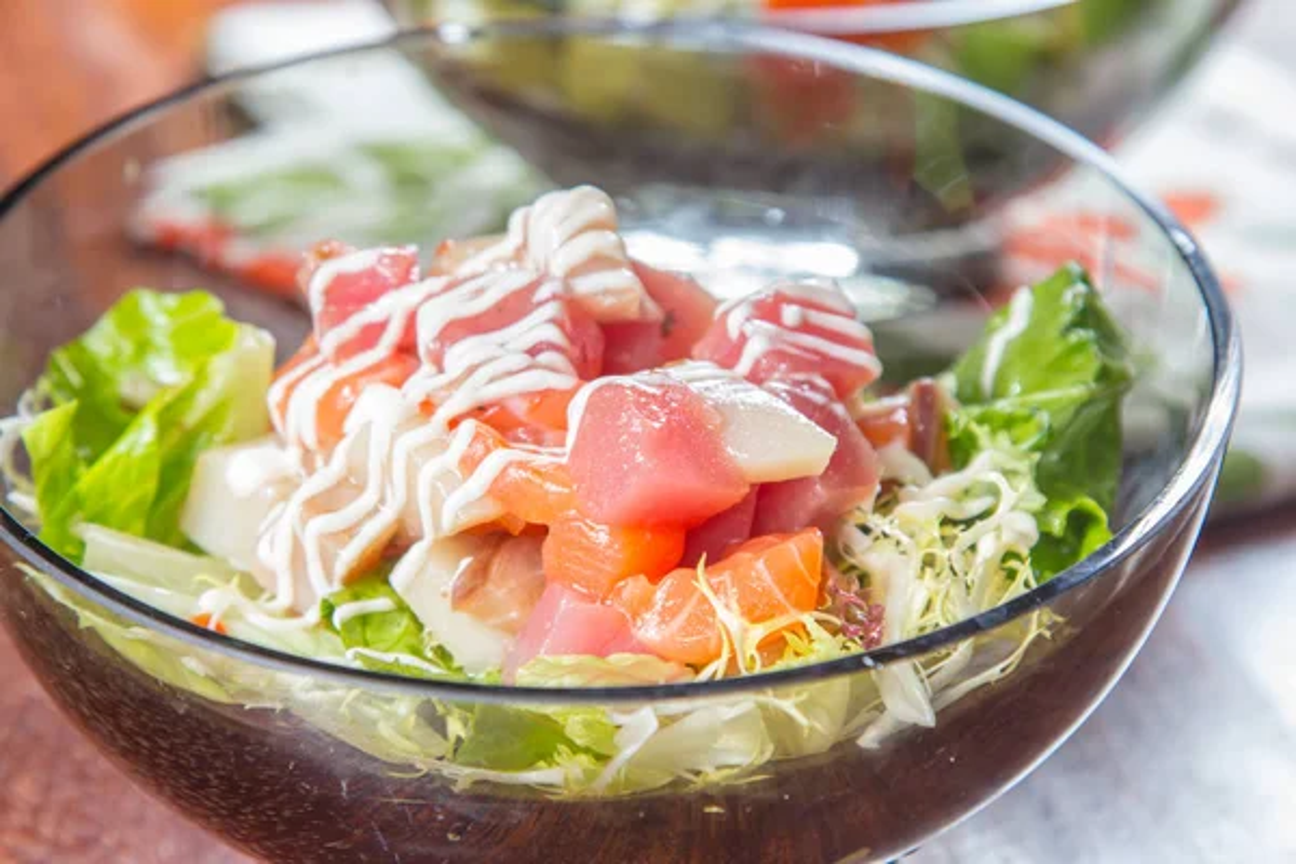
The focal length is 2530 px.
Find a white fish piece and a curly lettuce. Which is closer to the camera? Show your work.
White fish piece: pixel (759, 426), depth ≈ 39.2 cm
Curly lettuce: pixel (1050, 407), depth ≈ 44.4 cm
Depths: 39.2 < 44.4
Answer: white fish piece
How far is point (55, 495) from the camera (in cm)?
44.4
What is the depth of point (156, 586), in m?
0.422
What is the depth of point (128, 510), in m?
0.439
